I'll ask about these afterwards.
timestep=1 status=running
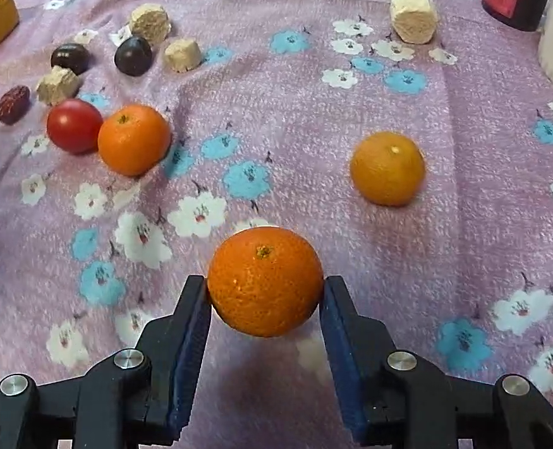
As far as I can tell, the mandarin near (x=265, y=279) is 104 mm from the camera.
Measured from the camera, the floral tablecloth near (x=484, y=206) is 164 mm away.
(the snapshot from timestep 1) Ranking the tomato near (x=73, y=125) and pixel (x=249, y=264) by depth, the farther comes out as the tomato near (x=73, y=125).
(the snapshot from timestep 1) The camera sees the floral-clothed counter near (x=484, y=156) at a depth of 179 mm.
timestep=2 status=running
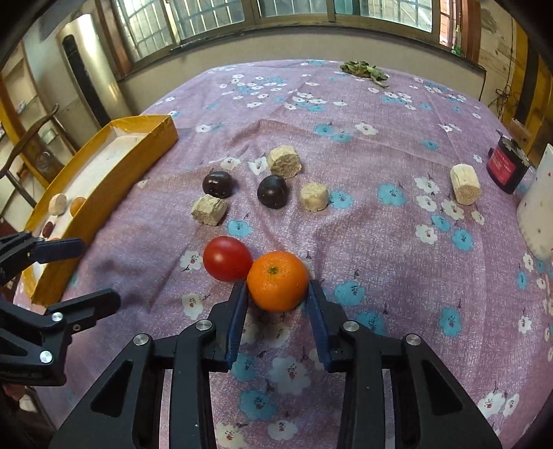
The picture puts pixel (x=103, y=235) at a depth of 186 mm.
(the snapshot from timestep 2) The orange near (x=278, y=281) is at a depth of 108 mm.
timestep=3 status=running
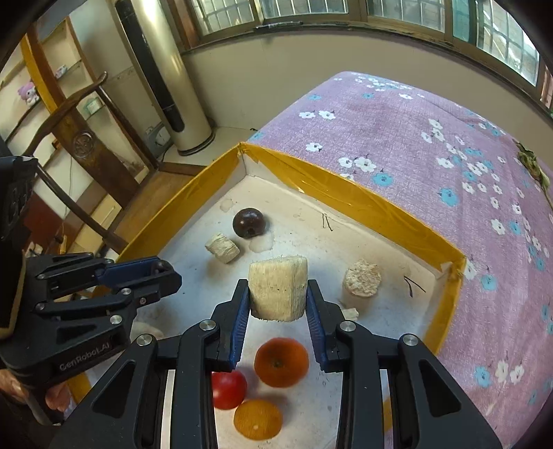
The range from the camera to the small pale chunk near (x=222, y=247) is 163 mm.
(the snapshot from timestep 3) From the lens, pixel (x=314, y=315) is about 88 mm away.
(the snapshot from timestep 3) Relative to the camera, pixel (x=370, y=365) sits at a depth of 54 mm.
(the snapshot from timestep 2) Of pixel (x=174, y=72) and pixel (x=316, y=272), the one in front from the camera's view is pixel (x=316, y=272).
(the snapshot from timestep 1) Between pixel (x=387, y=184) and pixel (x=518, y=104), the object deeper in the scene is pixel (x=518, y=104).
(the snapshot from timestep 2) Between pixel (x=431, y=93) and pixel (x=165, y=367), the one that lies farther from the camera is pixel (x=431, y=93).
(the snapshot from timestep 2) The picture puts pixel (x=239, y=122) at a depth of 260 mm.
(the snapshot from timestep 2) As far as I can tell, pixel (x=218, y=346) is 70 mm from the camera.
